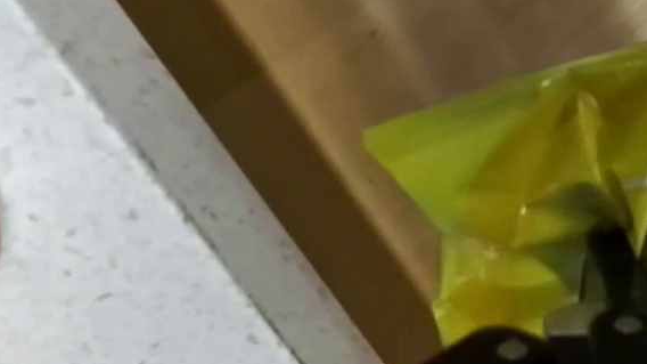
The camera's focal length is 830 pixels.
<question>farther from camera: the point at [537, 281] than the point at [443, 27]? Write 1 for yes and 0 for no.</question>
<answer>0</answer>
<question>Say the depth of the point at [153, 95]. (Unit: mm)</question>
<answer>The camera is 207 mm from the point at [153, 95].</answer>
<question>What's the camera's distance to the point at [273, 228]? (Unit: mm)</question>
<answer>Maybe 221 mm.</answer>
<question>How far away from the viewer does the point at [443, 85] sit? (Unit: mm)</question>
<answer>323 mm from the camera.</answer>
<question>Can you estimate how far the point at [537, 281] is from the point at [443, 27]? (Unit: mm)</question>
<answer>I get 171 mm.</answer>
<question>The point at [174, 31] is how far from the camera? (Unit: mm)</question>
<answer>Around 338 mm.</answer>
<question>Could you estimate how far the point at [68, 37] is from the camera? (Unit: mm)</question>
<answer>Around 190 mm.</answer>
